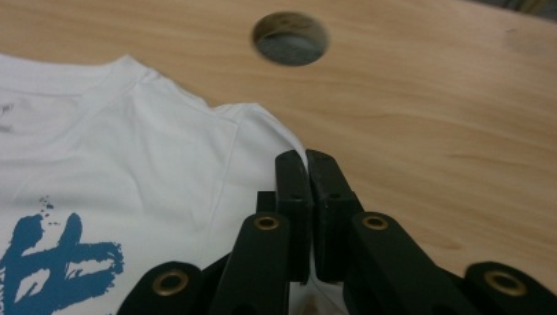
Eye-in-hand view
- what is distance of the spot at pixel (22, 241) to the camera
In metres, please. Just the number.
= 0.118
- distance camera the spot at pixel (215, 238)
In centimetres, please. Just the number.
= 12.0
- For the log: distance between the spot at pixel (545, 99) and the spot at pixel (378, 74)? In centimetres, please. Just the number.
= 9.7
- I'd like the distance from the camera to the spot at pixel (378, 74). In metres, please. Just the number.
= 0.176
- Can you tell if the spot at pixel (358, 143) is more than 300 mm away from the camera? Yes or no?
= no
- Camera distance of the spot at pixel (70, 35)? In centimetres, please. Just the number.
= 18.1
